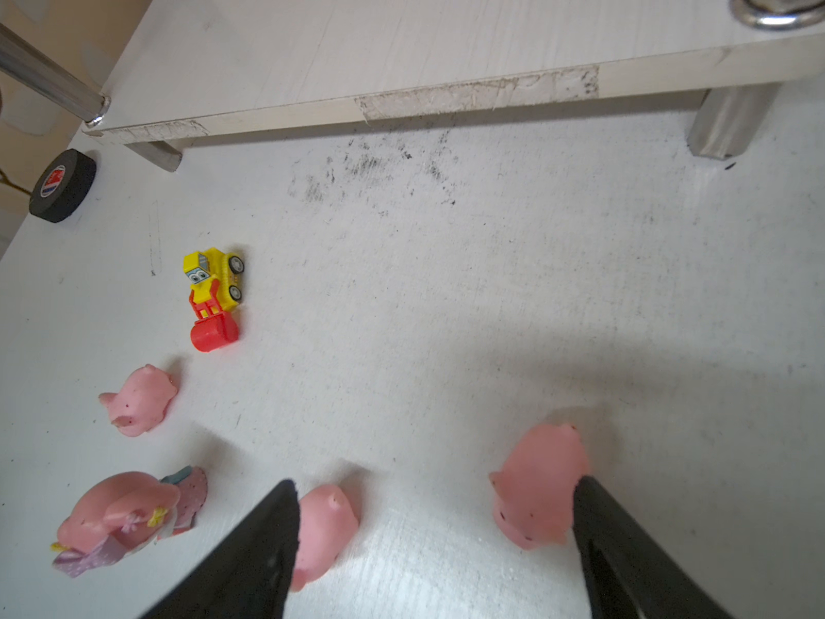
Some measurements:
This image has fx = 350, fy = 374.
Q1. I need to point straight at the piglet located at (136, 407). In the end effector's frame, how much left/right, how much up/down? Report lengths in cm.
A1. Left 20.2 centimeters, then down 7.8 centimeters.

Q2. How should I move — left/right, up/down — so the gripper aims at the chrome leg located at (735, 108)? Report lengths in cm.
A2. Right 13.0 centimeters, then up 9.2 centimeters.

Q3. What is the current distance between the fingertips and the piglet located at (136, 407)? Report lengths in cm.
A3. 24.8 centimeters.

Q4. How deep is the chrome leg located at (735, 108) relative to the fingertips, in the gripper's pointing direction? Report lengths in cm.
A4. 10.6 centimeters.

